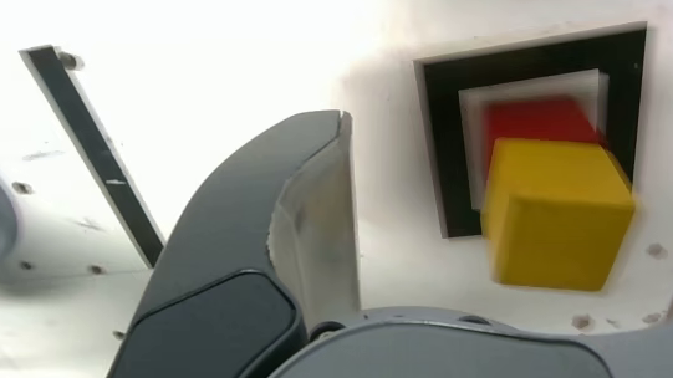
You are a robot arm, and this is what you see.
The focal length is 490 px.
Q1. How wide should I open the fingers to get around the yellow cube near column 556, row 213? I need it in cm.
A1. 5.3

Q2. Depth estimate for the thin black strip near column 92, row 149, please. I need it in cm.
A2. 26.7

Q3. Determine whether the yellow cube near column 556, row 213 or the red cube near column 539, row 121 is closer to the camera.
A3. yellow cube

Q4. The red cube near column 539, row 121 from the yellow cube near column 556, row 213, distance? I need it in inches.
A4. 2.3

